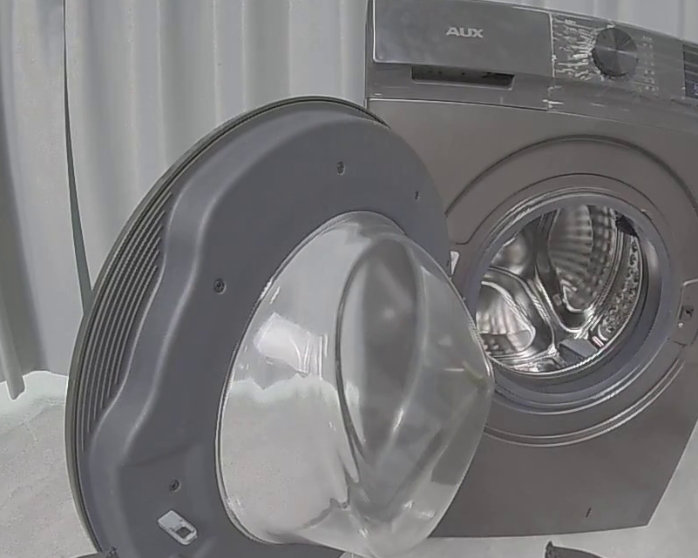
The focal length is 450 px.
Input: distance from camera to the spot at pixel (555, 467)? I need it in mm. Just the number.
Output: 671
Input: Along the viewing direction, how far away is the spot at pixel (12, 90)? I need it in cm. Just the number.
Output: 90.2
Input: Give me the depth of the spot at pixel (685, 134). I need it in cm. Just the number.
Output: 51.3
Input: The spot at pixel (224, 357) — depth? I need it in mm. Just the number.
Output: 256
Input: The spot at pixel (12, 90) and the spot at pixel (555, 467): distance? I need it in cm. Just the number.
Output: 141.0
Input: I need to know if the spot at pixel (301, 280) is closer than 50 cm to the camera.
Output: yep
